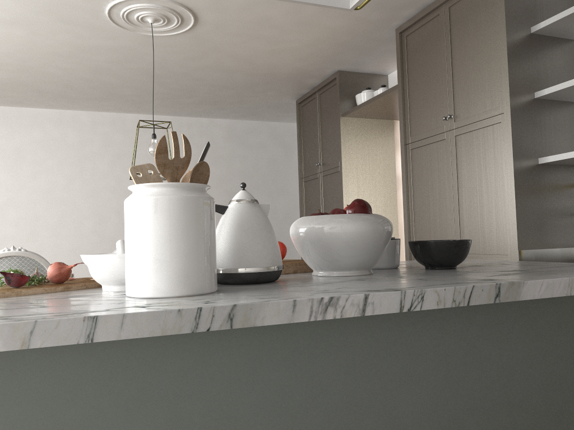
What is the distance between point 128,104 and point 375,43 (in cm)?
293

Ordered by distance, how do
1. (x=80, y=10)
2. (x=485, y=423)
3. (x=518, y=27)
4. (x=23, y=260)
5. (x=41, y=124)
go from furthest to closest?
1. (x=41, y=124)
2. (x=80, y=10)
3. (x=518, y=27)
4. (x=23, y=260)
5. (x=485, y=423)

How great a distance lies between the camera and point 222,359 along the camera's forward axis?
85 cm

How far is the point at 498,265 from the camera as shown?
149cm

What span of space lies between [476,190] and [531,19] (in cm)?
100

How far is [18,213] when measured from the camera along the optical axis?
544cm

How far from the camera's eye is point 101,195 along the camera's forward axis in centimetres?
575

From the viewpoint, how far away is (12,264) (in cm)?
222

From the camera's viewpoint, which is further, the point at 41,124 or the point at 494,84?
the point at 41,124

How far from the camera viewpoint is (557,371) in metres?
1.12

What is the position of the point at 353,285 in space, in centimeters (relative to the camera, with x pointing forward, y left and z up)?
(100, -13, -14)

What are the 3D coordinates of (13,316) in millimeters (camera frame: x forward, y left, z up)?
(713, 392, -146)

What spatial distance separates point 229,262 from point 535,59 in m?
2.50

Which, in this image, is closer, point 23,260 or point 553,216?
point 23,260

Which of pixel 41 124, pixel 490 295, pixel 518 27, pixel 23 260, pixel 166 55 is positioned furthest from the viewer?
pixel 41 124

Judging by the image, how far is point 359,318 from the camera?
950 mm

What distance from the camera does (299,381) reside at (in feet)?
2.95

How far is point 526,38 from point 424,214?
126 cm

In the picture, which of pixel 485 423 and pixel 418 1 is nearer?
pixel 485 423

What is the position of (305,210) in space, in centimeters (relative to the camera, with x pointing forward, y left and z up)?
(544, -21, 5)

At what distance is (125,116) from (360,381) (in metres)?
5.57

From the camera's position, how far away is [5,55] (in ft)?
13.2

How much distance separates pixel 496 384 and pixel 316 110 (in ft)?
14.2
